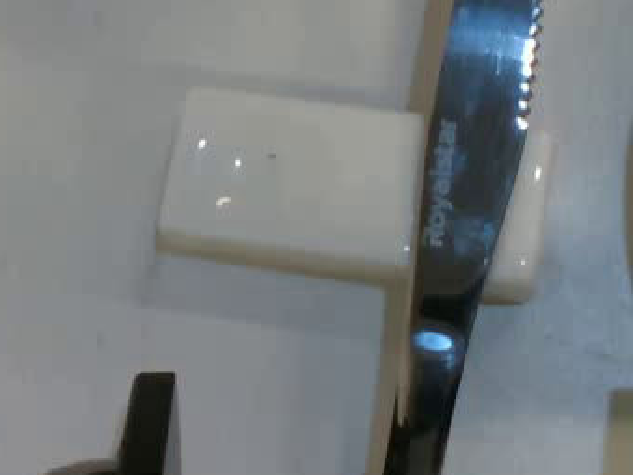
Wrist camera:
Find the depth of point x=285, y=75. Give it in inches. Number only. 9.3
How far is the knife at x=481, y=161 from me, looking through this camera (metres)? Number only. 0.217
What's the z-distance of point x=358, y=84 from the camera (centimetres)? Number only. 23.6
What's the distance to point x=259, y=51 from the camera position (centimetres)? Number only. 23.9
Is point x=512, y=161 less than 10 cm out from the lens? No
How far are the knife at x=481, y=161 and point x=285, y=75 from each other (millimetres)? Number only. 47
